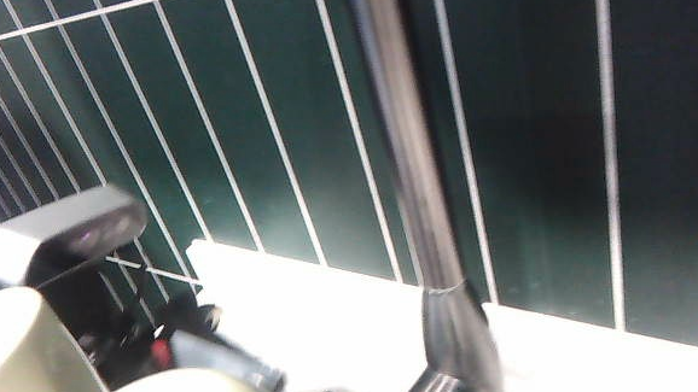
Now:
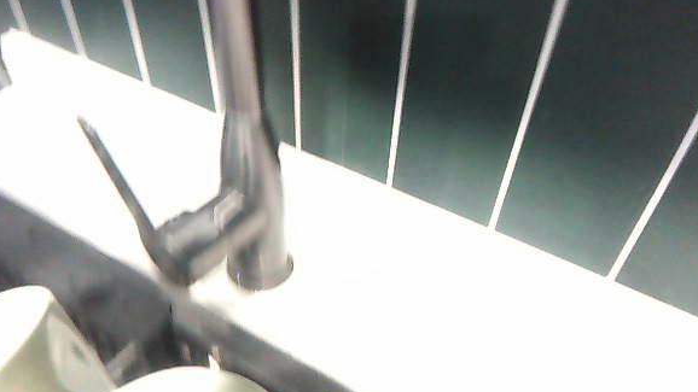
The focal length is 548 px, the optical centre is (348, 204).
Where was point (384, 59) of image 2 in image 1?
[585, 194]
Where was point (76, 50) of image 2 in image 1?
[256, 247]
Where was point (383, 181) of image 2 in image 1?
[611, 326]
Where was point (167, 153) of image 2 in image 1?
[353, 331]
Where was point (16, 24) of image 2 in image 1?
[199, 234]
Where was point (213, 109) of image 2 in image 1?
[394, 278]
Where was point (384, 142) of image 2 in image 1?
[604, 283]
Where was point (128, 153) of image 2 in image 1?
[316, 337]
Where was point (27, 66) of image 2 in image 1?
[214, 271]
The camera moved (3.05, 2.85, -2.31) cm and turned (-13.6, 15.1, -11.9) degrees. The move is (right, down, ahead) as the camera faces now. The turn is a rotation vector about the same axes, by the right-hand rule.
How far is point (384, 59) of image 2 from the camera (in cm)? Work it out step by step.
Match in image 1: (585, 194)
Lens distortion: small
Without the rotation = (585, 194) rotated by (13.6, -15.1, 11.9) degrees = (442, 100)
Shift in x = 442 - 384 = 58 px
Pixels from centre = 442 - 348 = 94 px
Depth = (focal length × move right - pixels from centre × move ahead) / shift = (548 × 3.05 - 94 × (-2.31)) / 58 = (1671.4 - (-217.14)) / 58 = 1888.54 / 58 = 32.6 cm
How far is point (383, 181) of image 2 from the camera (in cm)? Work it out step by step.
Match in image 1: (611, 326)
Lens distortion: small
Without the rotation = (611, 326) rotated by (13.6, -15.1, 11.9) degrees = (431, 222)
Shift in x = 431 - 383 = 48 px
Pixels from centre = 431 - 348 = 83 px
Depth = (focal length × move right - pixels from centre × move ahead) / shift = (548 × 3.05 - 83 × (-2.31)) / 48 = (1671.4 - (-191.73)) / 48 = 1863.13 / 48 = 38.8 cm
